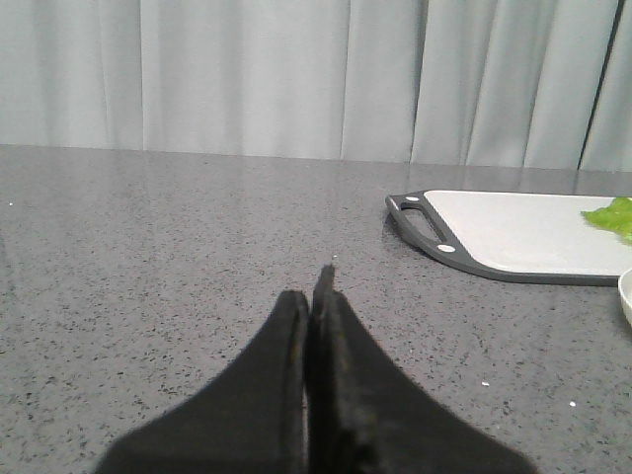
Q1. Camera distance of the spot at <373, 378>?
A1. 8.0 cm

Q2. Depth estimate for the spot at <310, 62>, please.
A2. 74.0 cm

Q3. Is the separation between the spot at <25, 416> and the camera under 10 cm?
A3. No

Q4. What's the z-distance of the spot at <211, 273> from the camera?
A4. 38.1 cm

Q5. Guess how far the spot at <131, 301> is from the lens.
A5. 33.4 cm

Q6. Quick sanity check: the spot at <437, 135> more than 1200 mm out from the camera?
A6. No

